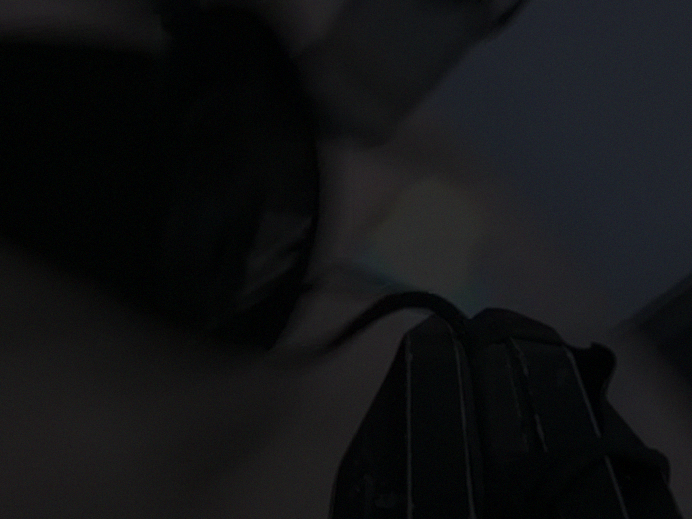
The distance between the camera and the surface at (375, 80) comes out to sixteen inches.
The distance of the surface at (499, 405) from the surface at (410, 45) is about fourteen inches.
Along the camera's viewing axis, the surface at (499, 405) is three inches out.
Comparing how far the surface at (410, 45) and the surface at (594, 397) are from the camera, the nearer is the surface at (594, 397).
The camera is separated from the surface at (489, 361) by three inches.
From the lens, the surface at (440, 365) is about three inches away.
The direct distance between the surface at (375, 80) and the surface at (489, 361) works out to fourteen inches.
